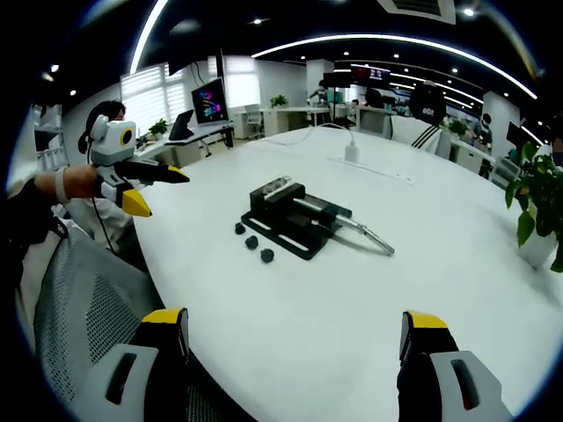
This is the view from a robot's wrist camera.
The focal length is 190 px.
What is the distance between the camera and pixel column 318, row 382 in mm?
Approx. 124 mm
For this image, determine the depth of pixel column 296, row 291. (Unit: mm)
Approx. 211 mm
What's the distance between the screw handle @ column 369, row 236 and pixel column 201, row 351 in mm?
Approx. 253 mm
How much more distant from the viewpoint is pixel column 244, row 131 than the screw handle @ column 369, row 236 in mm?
Approx. 3816 mm
